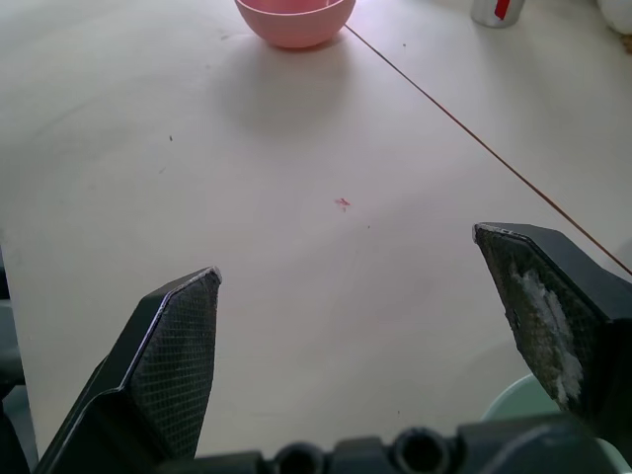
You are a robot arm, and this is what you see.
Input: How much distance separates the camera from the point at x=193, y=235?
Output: The depth is 28.9 centimeters.
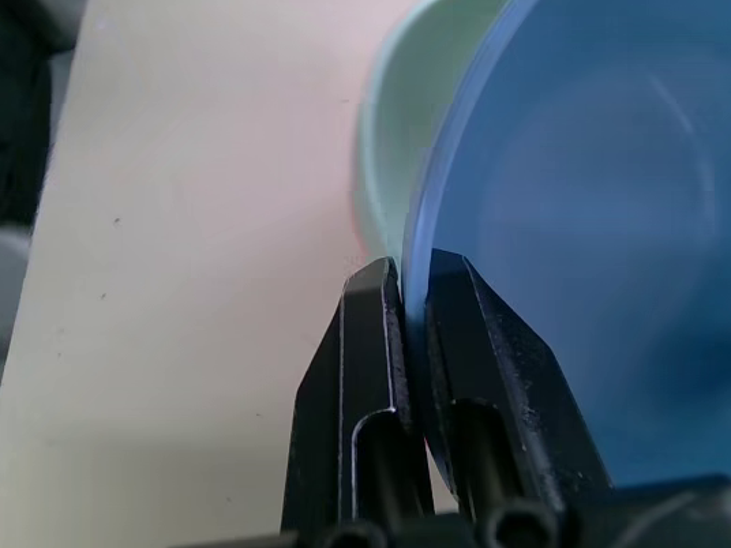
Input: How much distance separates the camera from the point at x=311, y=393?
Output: The depth is 6.9 centimeters.
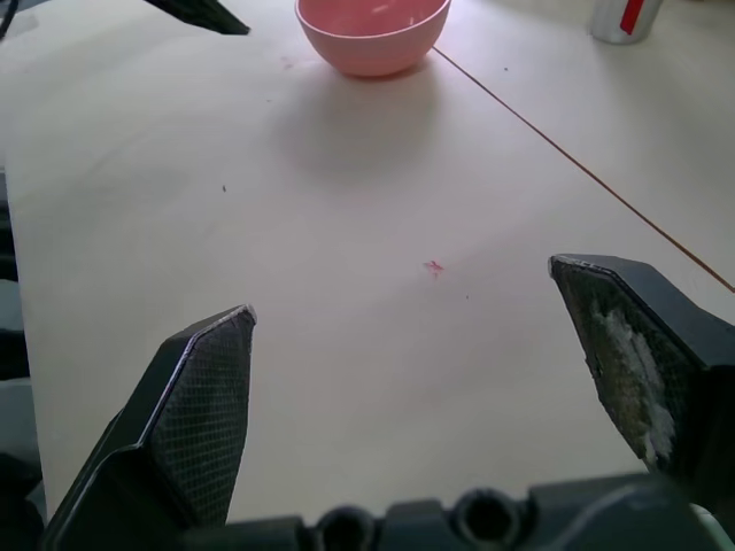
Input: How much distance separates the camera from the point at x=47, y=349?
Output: The depth is 28.3 centimeters.
